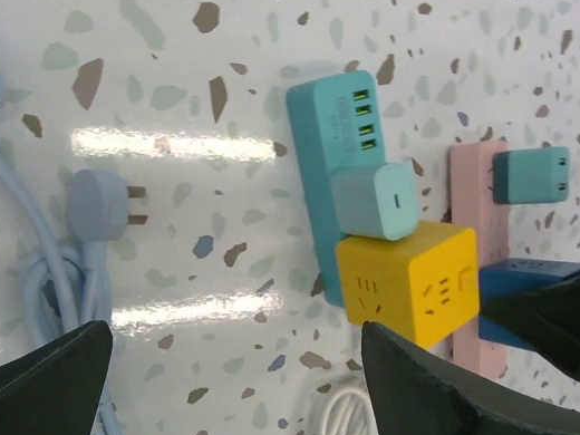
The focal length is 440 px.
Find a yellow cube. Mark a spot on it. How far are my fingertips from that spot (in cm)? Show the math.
Where the fingertips would meet: pixel (234, 328), depth ≈ 14.8 cm
Yellow cube: pixel (413, 286), depth ≈ 23.3 cm
Ahead = object depth - fingertip depth = 23.3 - 14.8 = 8.5 cm
Right of the fingertips ≈ 9.1 cm
Down from the fingertips ≈ -0.9 cm
Total distance = √(ahead² + right² + down²) = √(8.5² + 9.1² + (-0.9)²) = 12.5 cm
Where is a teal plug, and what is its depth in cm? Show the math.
Position in the image: (530, 175)
Edge pixels: (531, 148), (531, 203)
Span in pixels = 203 - 148 = 55 px
True span ≈ 4.2 cm
Depth = focal length · true span / span in pixels = 440 · 4.2 / 55 = 33.6 cm
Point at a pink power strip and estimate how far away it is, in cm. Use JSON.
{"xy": [475, 209], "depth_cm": 35.1}
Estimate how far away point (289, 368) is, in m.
0.32
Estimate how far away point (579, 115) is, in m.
0.44
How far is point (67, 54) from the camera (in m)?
0.22
